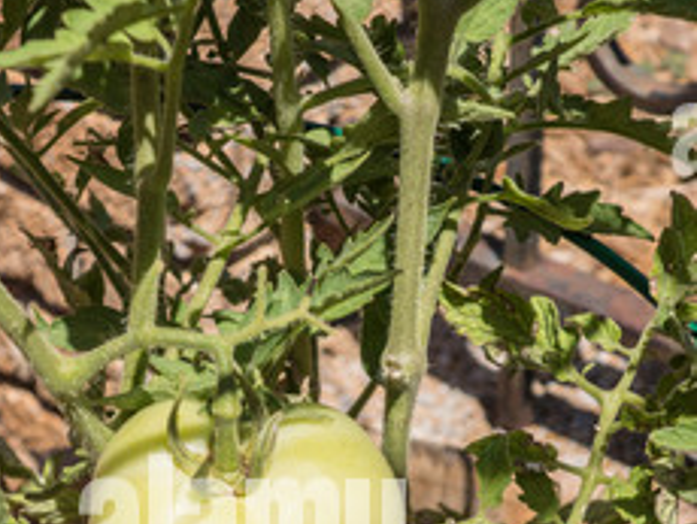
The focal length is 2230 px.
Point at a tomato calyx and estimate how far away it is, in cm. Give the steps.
Location: (225, 443)
Endpoints: (171, 452), (277, 431)
Apparent size = √((277 − 171)² + (452 − 431)²) = 108 px
Real size ≈ 2.7 cm
Distance = focal length × real size ÷ apparent size = 2230 × 2.7 ÷ 108 = 55.8 cm
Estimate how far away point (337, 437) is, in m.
0.557
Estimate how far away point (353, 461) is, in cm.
55.3
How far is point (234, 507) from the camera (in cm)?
54.7
